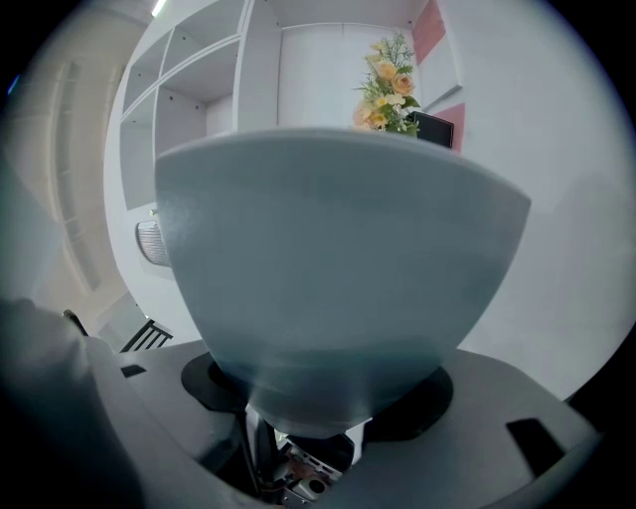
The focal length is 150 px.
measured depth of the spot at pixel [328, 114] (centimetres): 39.5
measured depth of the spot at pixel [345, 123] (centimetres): 40.2
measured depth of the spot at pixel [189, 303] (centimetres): 4.3
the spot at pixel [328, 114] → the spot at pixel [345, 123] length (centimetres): 6.6
